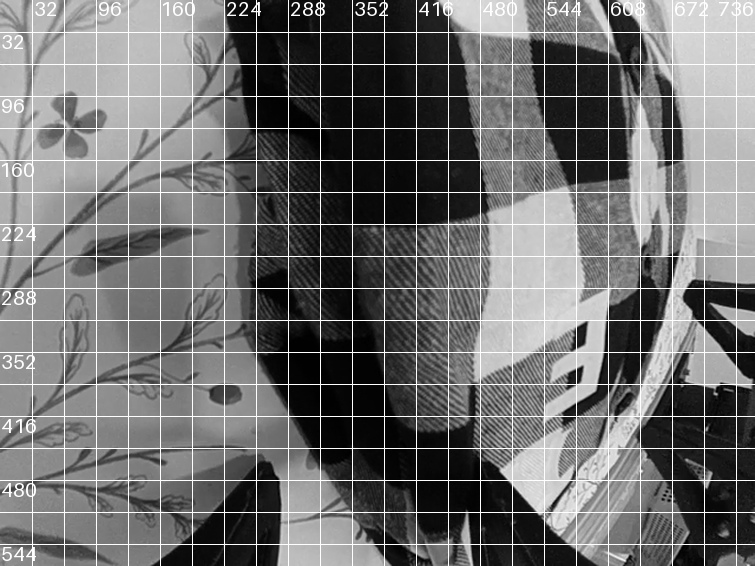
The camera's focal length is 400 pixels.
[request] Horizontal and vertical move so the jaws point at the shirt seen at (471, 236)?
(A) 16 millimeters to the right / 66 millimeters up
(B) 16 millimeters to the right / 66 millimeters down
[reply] A
